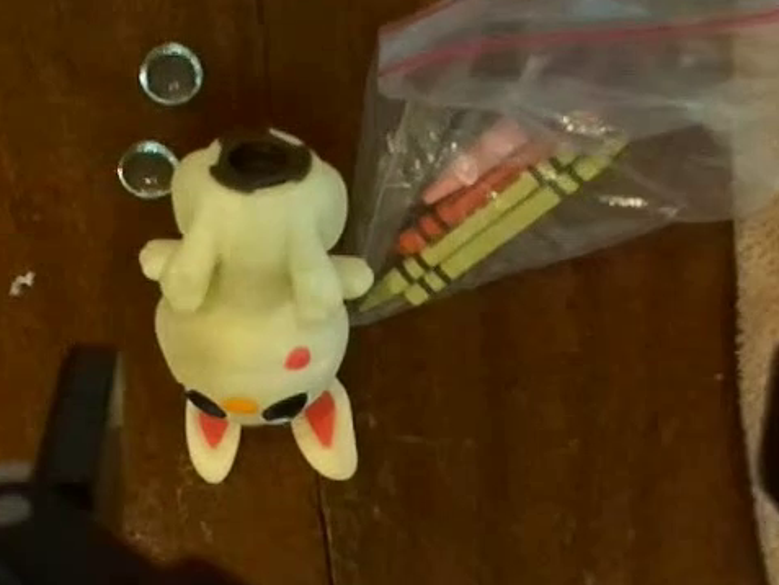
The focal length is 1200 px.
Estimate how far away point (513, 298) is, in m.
0.398
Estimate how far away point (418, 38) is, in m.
0.292
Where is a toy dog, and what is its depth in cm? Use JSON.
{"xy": [257, 288], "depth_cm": 34.6}
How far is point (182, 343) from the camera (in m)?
0.359
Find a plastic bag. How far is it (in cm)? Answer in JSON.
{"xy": [619, 92], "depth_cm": 31.4}
